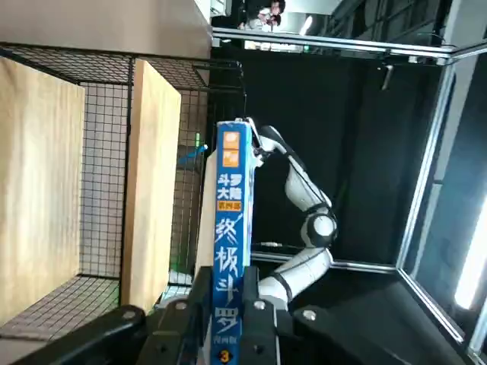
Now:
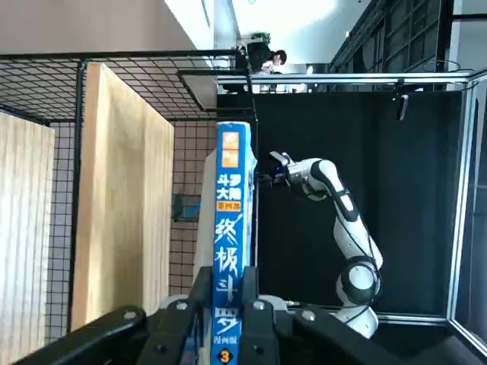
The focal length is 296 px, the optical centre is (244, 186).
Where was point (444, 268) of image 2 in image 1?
[401, 226]
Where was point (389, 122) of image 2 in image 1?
[372, 90]
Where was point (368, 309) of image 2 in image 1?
[325, 250]
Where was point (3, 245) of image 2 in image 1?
[56, 176]
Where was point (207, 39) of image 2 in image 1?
out of view
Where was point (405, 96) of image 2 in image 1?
[390, 67]
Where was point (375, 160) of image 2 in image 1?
[355, 125]
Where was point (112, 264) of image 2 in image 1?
[145, 192]
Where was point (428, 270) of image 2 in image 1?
[388, 227]
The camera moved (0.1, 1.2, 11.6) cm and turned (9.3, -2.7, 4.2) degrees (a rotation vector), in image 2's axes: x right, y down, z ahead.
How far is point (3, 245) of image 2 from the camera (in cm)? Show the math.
Same point in image 1: (56, 176)
Lens distortion: small
With the camera's turn undone = (56, 176) rotated by (-9.3, 2.7, -4.2) degrees = (75, 237)
Parallax in x = 75 − 3 = 72 px
Pixels from centre = 75 − 244 = -169 px
Depth = (focal length × move right − pixels from centre × move ahead) ÷ parallax = (296 × 0.1 − (-169) × 11.6) ÷ 72 = (29.6 − (-1960.4)) ÷ 72 = 1990 ÷ 72 = 27.6 cm
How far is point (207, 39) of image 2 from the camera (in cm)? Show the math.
Same point in image 1: out of view, so can't triangulate
Depth ≈ 119.5 cm
